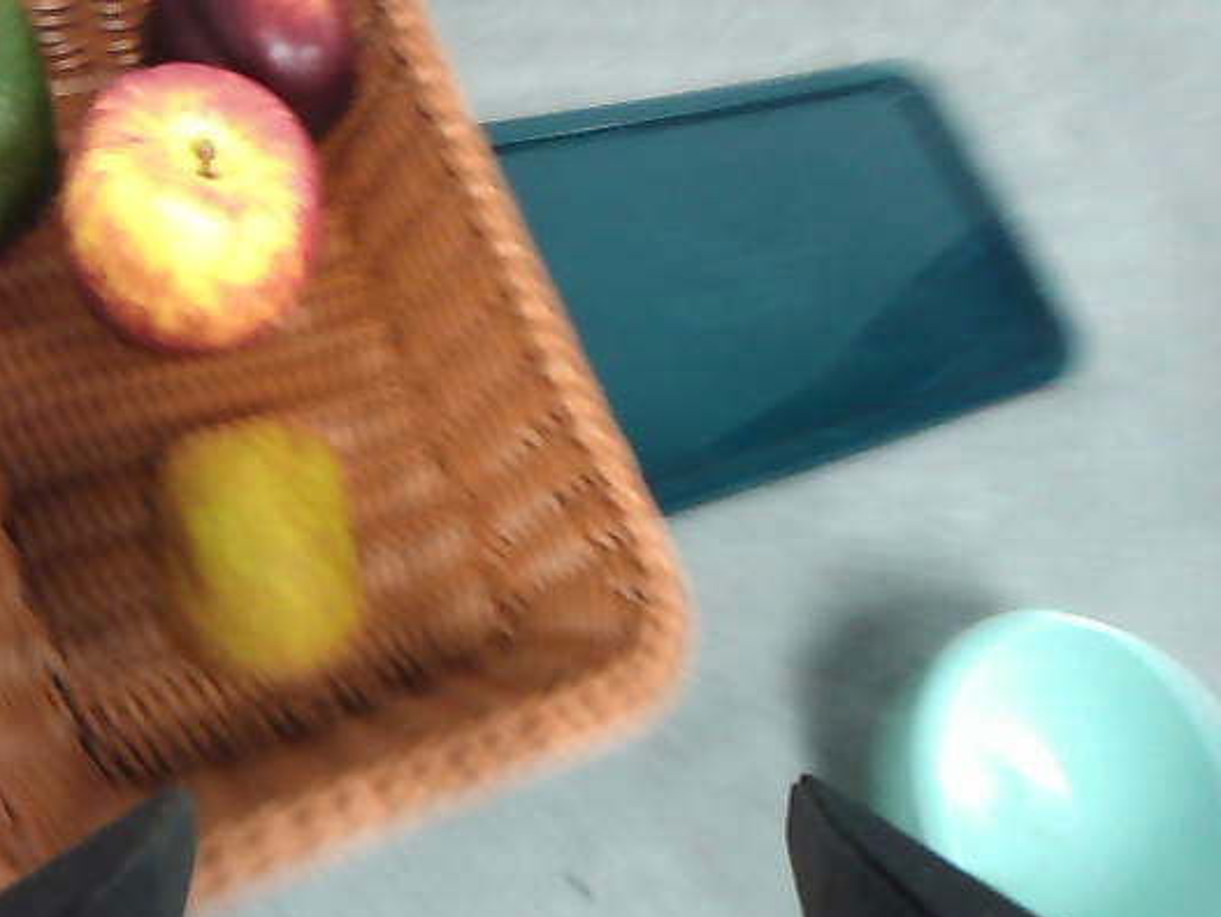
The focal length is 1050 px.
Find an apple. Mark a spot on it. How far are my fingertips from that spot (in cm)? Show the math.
Where the fingertips would meet: at (504, 812), depth ≈ 12.3 cm
Apple: at (191, 203), depth ≈ 27.4 cm
Ahead = object depth − fingertip depth = 27.4 − 12.3 = 15.1 cm
Right of the fingertips ≈ -8.0 cm
Down from the fingertips ≈ -12.2 cm
Total distance = √(ahead² + right² + down²) = √(15.1² + (-8.0)² + (-12.2)²) = 21.0 cm
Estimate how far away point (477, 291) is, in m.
0.322
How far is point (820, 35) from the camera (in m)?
0.484
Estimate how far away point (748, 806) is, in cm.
34.8
